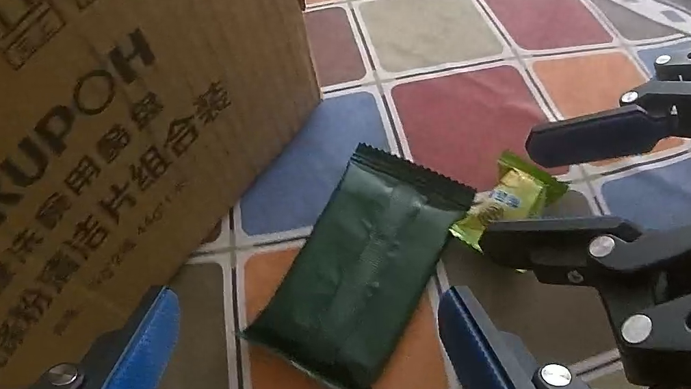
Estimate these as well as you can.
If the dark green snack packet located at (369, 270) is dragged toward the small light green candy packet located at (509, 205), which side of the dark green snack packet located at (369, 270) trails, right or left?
Left.

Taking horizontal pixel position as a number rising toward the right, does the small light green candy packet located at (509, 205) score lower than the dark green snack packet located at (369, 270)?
No.

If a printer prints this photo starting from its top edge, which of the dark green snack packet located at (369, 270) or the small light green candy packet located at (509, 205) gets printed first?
The small light green candy packet.

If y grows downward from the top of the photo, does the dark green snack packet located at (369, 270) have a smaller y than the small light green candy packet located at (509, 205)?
No.

